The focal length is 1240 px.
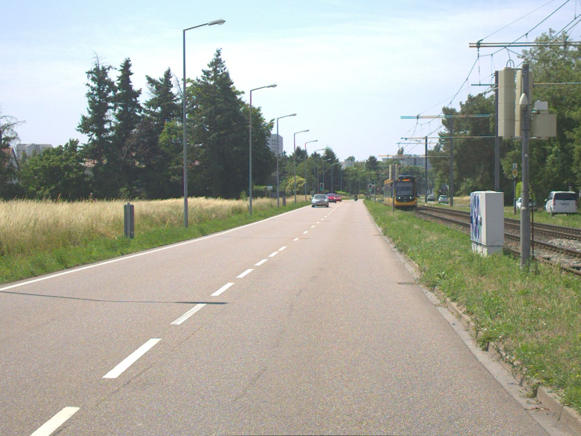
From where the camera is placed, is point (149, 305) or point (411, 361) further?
point (149, 305)

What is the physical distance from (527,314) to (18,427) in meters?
6.84

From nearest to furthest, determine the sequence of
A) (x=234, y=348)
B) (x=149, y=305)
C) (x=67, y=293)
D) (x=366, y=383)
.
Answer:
(x=366, y=383) → (x=234, y=348) → (x=149, y=305) → (x=67, y=293)

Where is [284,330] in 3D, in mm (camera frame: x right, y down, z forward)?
(-69, 1303, 14550)

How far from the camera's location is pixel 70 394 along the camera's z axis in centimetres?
967

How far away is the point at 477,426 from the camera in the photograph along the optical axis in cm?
850

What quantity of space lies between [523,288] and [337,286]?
4.93 metres

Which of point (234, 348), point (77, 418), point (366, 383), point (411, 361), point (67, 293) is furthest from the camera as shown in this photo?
point (67, 293)

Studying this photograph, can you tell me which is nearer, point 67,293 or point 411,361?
point 411,361

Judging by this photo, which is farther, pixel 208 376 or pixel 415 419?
pixel 208 376

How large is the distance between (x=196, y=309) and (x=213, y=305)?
28.5 inches

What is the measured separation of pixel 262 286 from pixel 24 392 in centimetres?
1159

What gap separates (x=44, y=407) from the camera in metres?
9.11

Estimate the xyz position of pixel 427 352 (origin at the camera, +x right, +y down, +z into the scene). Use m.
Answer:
(1.37, 1.34, 12.48)

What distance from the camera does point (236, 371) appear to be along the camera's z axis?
1108 centimetres

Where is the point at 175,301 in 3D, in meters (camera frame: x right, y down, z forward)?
(-1.68, 1.22, 18.23)

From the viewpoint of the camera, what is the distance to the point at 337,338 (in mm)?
13723

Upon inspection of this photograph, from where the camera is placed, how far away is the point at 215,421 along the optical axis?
8.56 metres

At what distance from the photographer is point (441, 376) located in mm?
10946

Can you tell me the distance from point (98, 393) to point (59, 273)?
49.6 ft

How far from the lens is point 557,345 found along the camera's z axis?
1131 centimetres

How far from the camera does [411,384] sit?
10424mm

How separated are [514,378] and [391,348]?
7.49 ft
